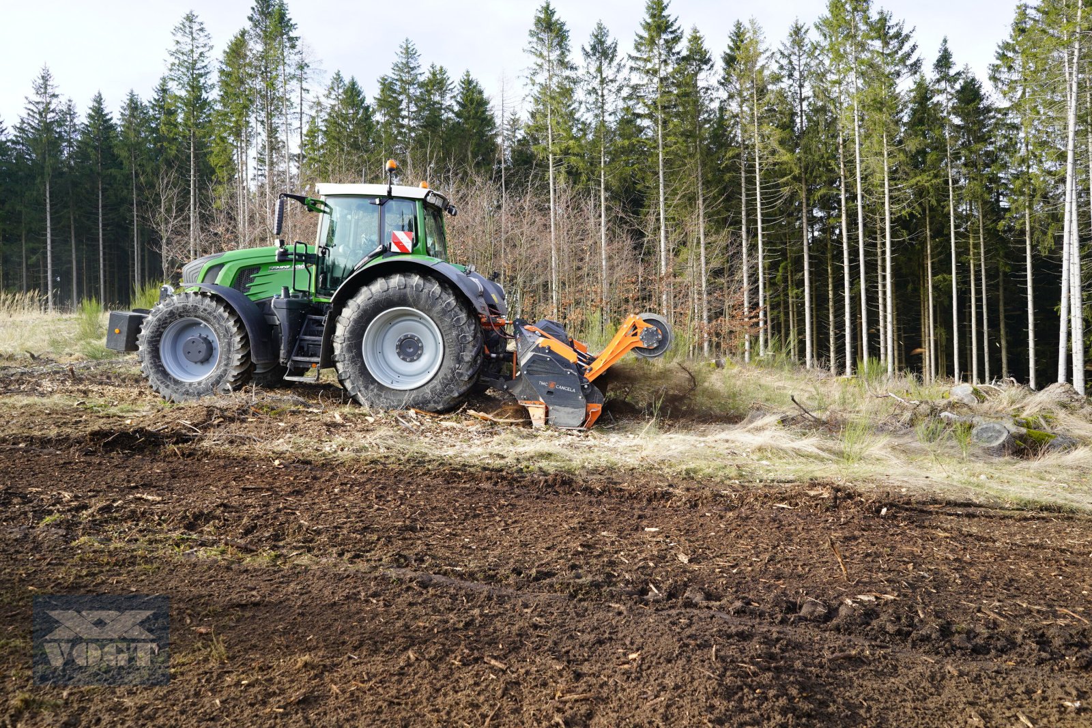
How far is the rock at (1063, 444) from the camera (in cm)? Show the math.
Edges: (1044, 445), (1078, 444)
Real size ≈ 32.4 cm
Size in the image = √((1078 − 1044)² + (445 − 444)²) = 34 px
Focal length ≈ 660 px
Distance from the camera = focal length × real size / size in the image = 660 × 32.4 / 34 = 628.9 cm
